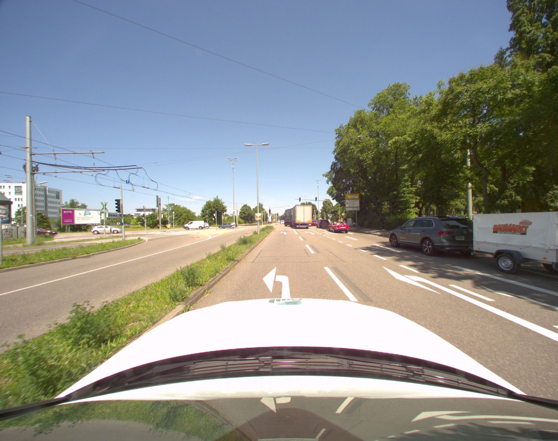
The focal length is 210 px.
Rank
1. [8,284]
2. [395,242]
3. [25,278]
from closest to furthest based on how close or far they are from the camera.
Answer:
[8,284]
[25,278]
[395,242]

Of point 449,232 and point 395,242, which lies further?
point 395,242

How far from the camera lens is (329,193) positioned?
38.2 m

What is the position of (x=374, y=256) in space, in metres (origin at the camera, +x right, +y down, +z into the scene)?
(3.70, 1.50, 8.44)

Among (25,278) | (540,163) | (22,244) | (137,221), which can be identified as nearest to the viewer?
(25,278)

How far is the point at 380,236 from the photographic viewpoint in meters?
17.8

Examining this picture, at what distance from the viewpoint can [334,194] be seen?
38.7 metres

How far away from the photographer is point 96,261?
9.27 metres

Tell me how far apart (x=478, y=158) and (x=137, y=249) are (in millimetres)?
24622

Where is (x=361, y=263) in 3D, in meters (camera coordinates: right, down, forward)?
(2.71, 1.49, 7.16)

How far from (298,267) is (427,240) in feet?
20.1

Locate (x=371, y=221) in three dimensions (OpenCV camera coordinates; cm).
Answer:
(1227, 32, 2903)

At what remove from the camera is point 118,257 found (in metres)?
10.0

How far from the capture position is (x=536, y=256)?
526 cm

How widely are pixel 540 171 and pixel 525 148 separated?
16.8 m

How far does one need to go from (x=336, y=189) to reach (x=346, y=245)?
2626 cm

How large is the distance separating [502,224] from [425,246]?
9.86ft

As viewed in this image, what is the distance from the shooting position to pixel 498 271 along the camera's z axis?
19.4 feet

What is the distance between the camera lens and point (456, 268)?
6.25m

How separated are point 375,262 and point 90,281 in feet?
28.6

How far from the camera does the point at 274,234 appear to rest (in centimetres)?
2153

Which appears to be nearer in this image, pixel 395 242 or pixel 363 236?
pixel 395 242

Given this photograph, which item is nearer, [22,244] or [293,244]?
[293,244]
